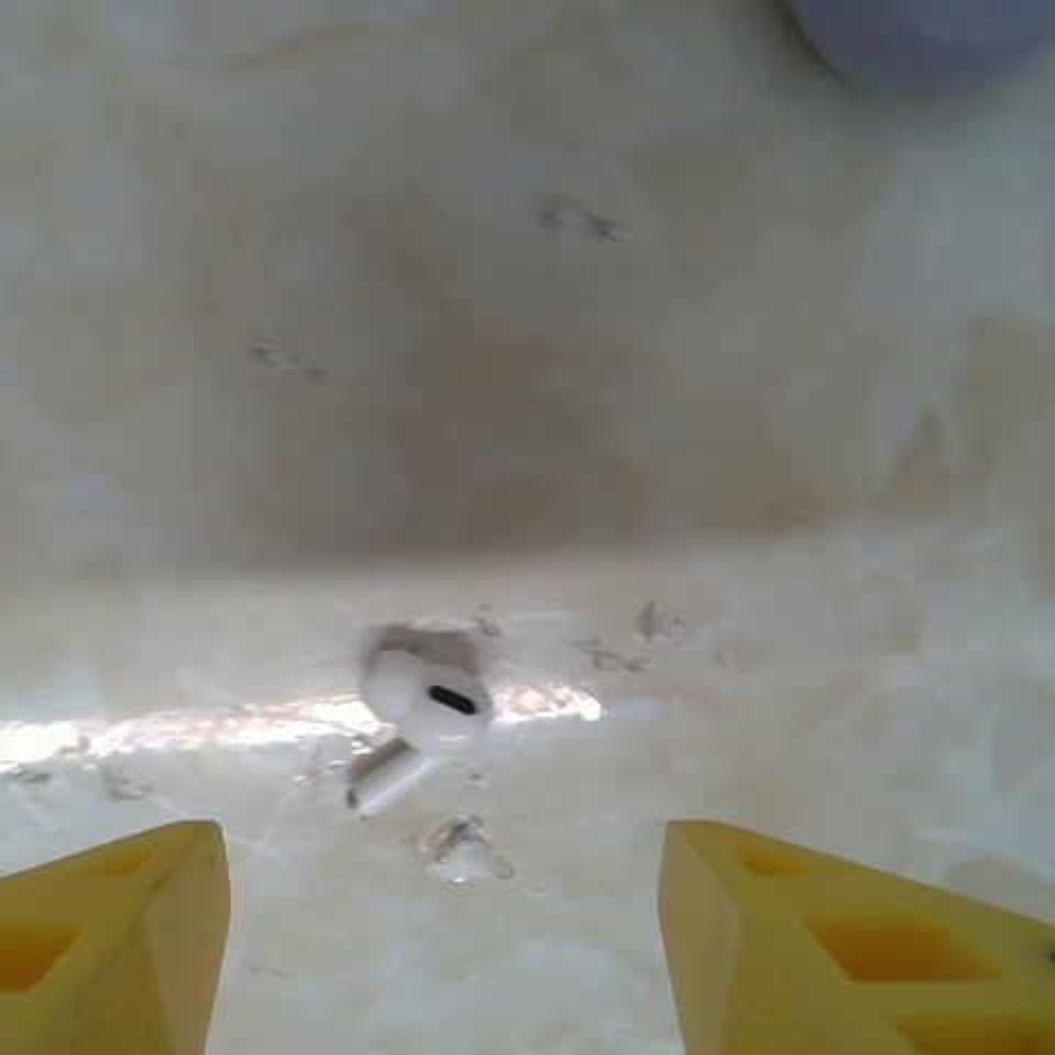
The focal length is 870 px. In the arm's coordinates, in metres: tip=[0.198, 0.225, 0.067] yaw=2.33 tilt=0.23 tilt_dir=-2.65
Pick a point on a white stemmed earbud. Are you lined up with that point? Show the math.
White stemmed earbud: at (436, 708)
Where the gripper would land: (422, 676)
Gap right in the image ≈ 0.002 m
Gap up in the image ≈ -0.004 m
Image right, in the arm's axes = (cos(yaw), sin(yaw)) = (cos(2.33), sin(2.33)) = (-0.688, 0.725)
Image up, in the arm's axes = (-sin(yaw), cos(yaw)) = (-0.725, -0.688)
Move = gap right × image right + gap up × image up = 0.002 × (-0.688, 0.725) + (-0.004) × (-0.725, -0.688) = (0.002, 0.004) m
New position = tip + move = (0.198, 0.225) + (0.002, 0.004) = (0.200, 0.229) m
Length of the move = √(0.002² + 0.004²) = 0.004 m
Lined up (within 0.02 m)? 0.004 < 0.02, so yes
